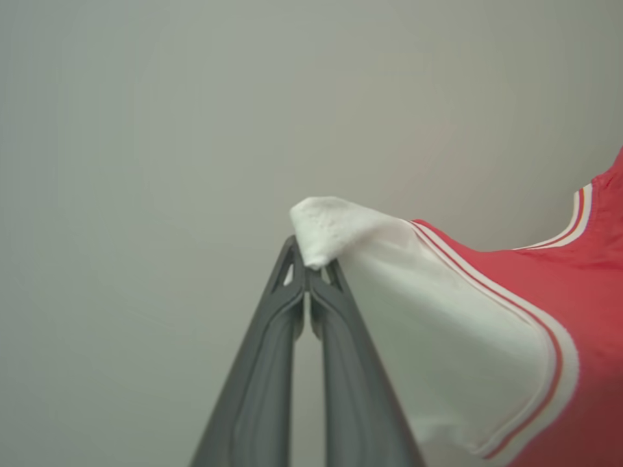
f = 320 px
**Question:** Find the distance between the point at (433,111) and the camera. Use cm. Roughly is fine. Just the number.
**Answer:** 34

**Question:** Find the distance between the point at (195,241) and the camera. Use cm. Roughly is fine. Just the number.
**Answer:** 32

**Question:** Find the distance between the point at (270,167) and the camera. Use cm. Roughly is fine. Just the number.
**Answer:** 32

**Question:** Find the distance between the point at (178,94) and the camera. Use cm. Roughly is fine. Just the number.
**Answer:** 30

**Question:** Find the distance between the point at (143,94) and the camera. Use cm. Roughly is fine. Just the number.
**Answer:** 31

**Question:** Find the distance between the point at (22,307) and the camera. Use cm. Roughly is fine. Just the number.
**Answer:** 30

**Question:** Tell me if the point at (60,93) is nearer to the camera than 67 cm. True or false?
**Answer:** true

